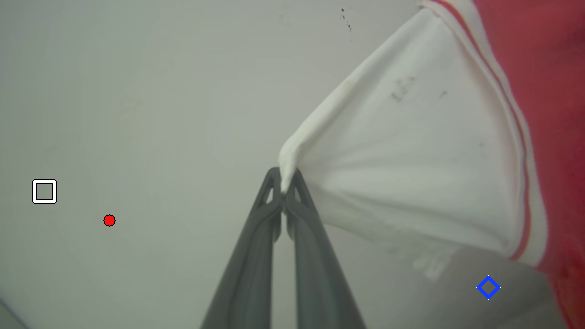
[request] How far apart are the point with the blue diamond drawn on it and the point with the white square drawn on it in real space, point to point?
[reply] 33.8 inches
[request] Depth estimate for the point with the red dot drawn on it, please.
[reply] 16.0 inches
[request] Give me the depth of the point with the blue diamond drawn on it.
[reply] 15.7 inches
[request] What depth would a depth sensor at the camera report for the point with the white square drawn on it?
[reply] 15.6 inches
